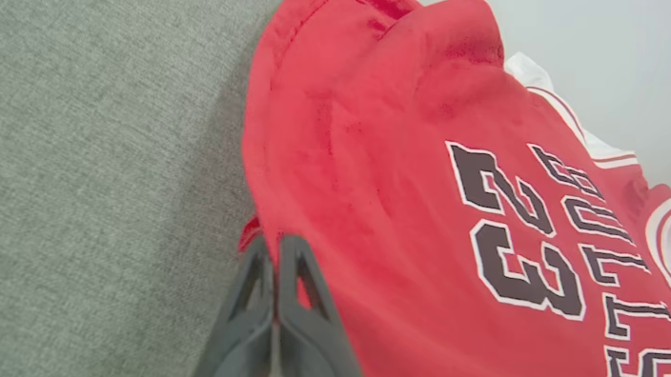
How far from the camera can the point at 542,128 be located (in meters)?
0.373

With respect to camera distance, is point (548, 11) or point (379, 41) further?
point (548, 11)

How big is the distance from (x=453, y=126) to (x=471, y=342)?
5.45 inches

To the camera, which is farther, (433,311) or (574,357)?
(574,357)

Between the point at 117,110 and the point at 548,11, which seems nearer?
the point at 117,110

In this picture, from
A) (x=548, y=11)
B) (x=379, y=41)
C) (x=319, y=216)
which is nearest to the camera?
(x=319, y=216)

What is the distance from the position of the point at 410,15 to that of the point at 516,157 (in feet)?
0.372

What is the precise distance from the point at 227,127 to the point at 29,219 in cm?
8.3

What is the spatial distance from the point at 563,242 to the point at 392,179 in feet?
0.458

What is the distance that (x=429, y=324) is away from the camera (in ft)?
0.630

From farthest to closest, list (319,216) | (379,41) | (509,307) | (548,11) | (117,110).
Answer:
1. (548,11)
2. (379,41)
3. (509,307)
4. (319,216)
5. (117,110)

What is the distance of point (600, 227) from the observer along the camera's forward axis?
1.093 feet

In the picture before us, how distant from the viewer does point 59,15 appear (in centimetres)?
16.0

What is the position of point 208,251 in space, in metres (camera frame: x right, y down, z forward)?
(-0.042, 0.021, 0.148)

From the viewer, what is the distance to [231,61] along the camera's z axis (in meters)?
0.203

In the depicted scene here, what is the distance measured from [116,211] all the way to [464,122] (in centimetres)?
22.8

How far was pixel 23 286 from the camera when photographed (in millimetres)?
110

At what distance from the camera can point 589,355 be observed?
251 millimetres

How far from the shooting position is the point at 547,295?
256 millimetres

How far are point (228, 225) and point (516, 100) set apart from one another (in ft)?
0.909

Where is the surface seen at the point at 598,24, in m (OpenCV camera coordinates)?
(0.331, -0.206, 0.645)

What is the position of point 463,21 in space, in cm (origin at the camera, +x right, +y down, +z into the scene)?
(7.8, -10.2, 30.7)

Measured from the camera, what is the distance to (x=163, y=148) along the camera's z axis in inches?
6.17
